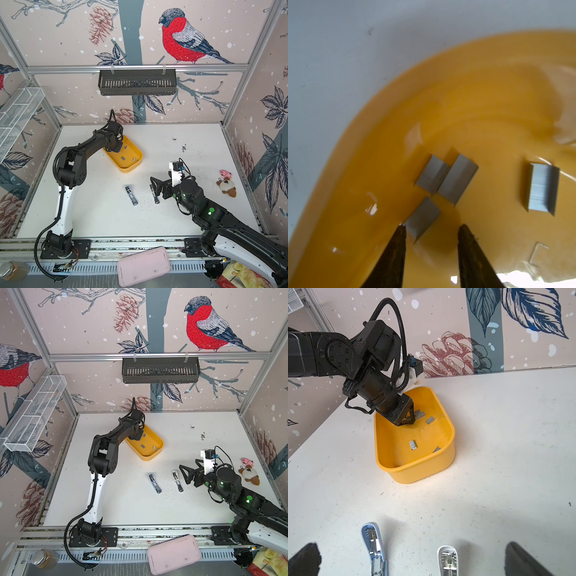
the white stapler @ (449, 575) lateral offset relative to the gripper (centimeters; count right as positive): +5
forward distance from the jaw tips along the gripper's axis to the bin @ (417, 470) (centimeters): 23
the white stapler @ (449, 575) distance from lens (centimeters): 24
